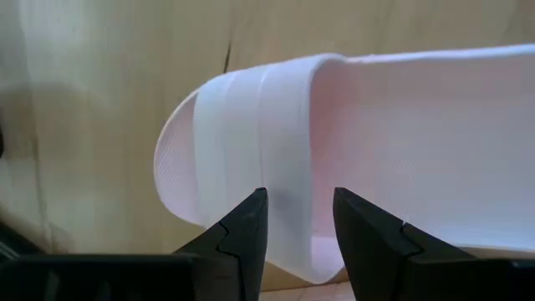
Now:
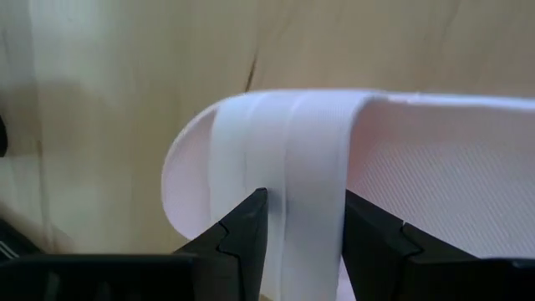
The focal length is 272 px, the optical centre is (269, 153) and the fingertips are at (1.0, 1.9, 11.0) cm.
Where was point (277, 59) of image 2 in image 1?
[249, 42]
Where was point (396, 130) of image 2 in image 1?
[353, 91]
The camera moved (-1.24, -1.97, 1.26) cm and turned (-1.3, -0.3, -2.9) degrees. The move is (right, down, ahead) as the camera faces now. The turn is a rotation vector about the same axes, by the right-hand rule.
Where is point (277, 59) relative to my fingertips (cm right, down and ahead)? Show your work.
In image 1: (249, 42)
Lens distortion: small
Corrected for the turn = (249, 42) rotated by (1.3, 0.3, 2.9) degrees = (256, 34)
Parallax in y = 34 - 59 = -25 px
Pixels from centre = 34 - 153 = -119 px
Depth = (focal length * move down - pixels from centre * move ahead) / parallax = (272 * (-1.97) - (-119) * 1.26) / (-25) = (-535.84 - (-149.94)) / (-25) = -385.9 / (-25) = 15.4 cm
Right of the camera = (x - centre x) * depth / focal length = (277 - 269) * 15.4 / 272 = 0.5 cm
Down from the camera = (y - centre y) * depth / focal length = (59 - 153) * 15.4 / 272 = -5.3 cm
From the fingertips = (right, down, depth) - fingertips = (0.5, -5.3, 15.4) - (1.0, 1.9, 11.0) = (-0.5, -7.2, 4.4) cm
Would closing now pinch that exact spot? no
